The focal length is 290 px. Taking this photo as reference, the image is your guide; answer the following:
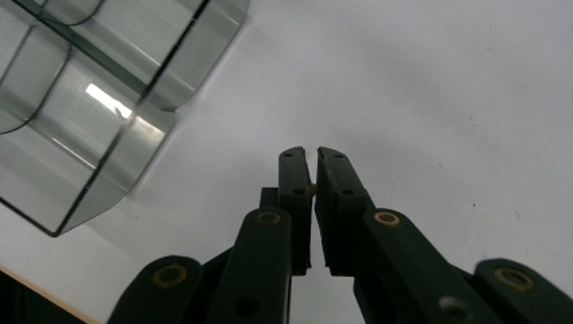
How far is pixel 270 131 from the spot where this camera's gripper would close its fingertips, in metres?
0.042

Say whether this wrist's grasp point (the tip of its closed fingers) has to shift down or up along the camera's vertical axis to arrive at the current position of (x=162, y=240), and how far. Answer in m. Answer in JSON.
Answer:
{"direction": "down", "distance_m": 0.036}

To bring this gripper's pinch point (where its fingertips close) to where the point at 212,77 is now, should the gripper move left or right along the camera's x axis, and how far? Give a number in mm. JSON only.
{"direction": "left", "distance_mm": 44}

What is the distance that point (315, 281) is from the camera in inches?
6.15

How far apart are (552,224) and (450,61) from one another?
0.320ft

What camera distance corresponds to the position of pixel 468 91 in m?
0.138

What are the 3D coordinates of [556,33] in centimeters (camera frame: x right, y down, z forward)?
(12.3, -5.9, 13.3)

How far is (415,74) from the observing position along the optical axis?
0.138 m

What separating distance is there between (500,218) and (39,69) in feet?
0.789

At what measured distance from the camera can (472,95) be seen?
139mm

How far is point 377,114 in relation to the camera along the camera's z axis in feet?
0.464

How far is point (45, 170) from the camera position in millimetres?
151

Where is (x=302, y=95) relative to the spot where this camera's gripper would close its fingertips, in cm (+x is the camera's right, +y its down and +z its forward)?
(-0.1, -3.9, 2.9)

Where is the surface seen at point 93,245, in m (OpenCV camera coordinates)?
(-0.104, 0.045, 0.157)

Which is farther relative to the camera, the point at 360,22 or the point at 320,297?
the point at 320,297

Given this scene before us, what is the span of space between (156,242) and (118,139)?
7.4cm

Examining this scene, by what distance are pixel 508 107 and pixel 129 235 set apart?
0.661 ft

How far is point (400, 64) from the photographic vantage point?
5.42 inches

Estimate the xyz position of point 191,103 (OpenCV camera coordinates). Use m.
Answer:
(-0.047, -0.029, 0.144)

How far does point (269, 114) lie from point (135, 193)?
0.081m

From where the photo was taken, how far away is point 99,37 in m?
0.140

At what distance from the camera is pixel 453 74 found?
0.451ft

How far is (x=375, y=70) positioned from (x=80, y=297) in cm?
19.9

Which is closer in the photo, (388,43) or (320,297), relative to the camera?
(388,43)
